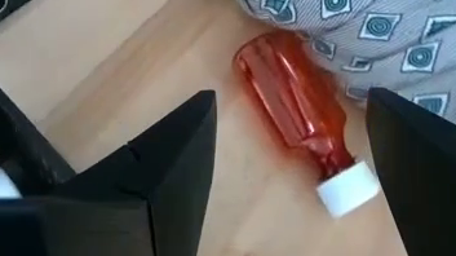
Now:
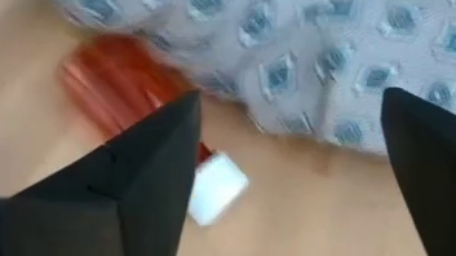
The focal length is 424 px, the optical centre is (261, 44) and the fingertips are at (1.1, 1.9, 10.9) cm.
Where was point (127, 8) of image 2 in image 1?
[304, 16]
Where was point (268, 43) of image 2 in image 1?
[428, 77]
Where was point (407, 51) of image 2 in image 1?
out of view
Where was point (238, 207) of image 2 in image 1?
[369, 207]
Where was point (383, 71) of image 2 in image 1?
out of view
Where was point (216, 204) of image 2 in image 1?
[350, 202]
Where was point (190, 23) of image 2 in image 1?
[359, 43]
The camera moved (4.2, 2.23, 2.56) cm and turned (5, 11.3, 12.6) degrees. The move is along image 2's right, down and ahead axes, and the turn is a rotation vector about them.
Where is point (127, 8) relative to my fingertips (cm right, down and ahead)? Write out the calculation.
Same point in image 1: (304, 16)
Lens distortion: small
Corrected for the turn = (304, 16) rotated by (-5, -11.3, -12.6) degrees = (218, 53)
Disparity in x = 218 - 127 = 91 px
Pixels from centre = 218 - 261 = -43 px
Depth = (focal length · move right - pixels from centre · move ahead) / disparity = (424 · 4.2 - (-43) · 2.56) / 91 = (1780.8 - (-110.08)) / 91 = 1890.88 / 91 = 20.8 cm
Right of the camera = (x - centre x) · depth / focal length = (127 - 261) · 20.8 / 424 = -6.6 cm
Down from the camera = (y - centre y) · depth / focal length = (8 - 44) · 20.8 / 424 = -1.8 cm
Offset = (right, down, depth) - fingertips = (-6.6, -1.8, 20.8) - (1.1, 1.9, 10.9) = (-7.7, -3.7, 9.9) cm
Would closing now pinch that exact spot? no
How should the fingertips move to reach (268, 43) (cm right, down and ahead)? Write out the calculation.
Same point in image 1: (428, 77)
Lens distortion: small
Corrected for the turn = (428, 77) rotated by (-5, -11.3, -12.6) degrees = (346, 85)
Disparity in x = 346 - 268 = 78 px
Pixels from centre = 346 - 261 = 85 px
Depth = (focal length · move right - pixels from centre · move ahead) / disparity = (424 · 4.2 - 85 · 2.56) / 78 = (1780.8 - 217.6) / 78 = 1563.2 / 78 = 20.0 cm
Right of the camera = (x - centre x) · depth / focal length = (268 - 261) · 20.0 / 424 = 0.3 cm
Down from the camera = (y - centre y) · depth / focal length = (43 - 44) · 20.0 / 424 = 0.0 cm
Offset = (right, down, depth) - fingertips = (0.3, 0.0, 20.0) - (1.1, 1.9, 10.9) = (-0.8, -1.9, 9.1) cm
Would closing now pinch that exact spot? no
